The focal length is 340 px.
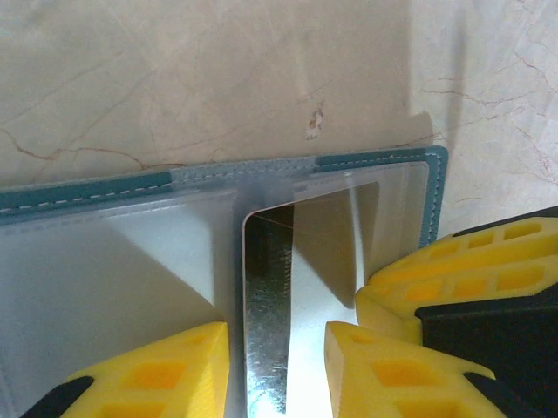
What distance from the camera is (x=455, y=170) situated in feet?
0.453

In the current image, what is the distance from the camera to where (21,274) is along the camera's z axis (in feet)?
0.238

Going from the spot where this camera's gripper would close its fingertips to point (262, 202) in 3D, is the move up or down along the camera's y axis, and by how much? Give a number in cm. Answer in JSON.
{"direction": "up", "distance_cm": 3.7}

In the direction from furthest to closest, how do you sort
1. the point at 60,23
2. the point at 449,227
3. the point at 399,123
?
the point at 449,227 → the point at 399,123 → the point at 60,23

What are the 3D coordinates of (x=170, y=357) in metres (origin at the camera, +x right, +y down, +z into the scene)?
(-0.021, 0.031, 0.071)

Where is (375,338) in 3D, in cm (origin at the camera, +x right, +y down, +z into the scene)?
(2.3, 2.9, 7.8)

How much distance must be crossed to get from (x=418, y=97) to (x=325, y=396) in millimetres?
121

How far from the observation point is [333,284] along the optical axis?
119mm

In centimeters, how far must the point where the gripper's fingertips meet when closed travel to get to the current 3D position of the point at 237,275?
2.1

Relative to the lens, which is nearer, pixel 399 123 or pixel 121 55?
pixel 121 55

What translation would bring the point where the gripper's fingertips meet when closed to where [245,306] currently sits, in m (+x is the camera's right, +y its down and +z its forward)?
(-0.009, -0.006, 0.011)

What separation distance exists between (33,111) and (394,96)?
98 mm

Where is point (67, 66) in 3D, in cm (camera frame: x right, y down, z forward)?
(-4.1, -2.9, 6.7)

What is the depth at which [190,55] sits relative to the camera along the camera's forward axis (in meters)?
0.077

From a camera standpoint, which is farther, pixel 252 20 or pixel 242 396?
pixel 242 396

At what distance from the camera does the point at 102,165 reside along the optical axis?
76mm

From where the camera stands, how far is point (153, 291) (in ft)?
0.290

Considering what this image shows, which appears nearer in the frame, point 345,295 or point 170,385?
point 170,385

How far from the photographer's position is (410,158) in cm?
12.1

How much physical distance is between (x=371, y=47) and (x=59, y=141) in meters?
0.086

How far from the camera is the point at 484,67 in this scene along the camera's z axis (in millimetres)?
127

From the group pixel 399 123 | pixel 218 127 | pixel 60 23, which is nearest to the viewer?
pixel 60 23

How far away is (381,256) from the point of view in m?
0.127

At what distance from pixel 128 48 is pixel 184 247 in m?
0.048

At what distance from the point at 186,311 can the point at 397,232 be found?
8.0cm

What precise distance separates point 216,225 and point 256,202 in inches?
0.50

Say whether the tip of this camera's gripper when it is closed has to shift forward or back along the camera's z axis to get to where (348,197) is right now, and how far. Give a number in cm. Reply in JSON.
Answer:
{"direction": "forward", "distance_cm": 1.8}
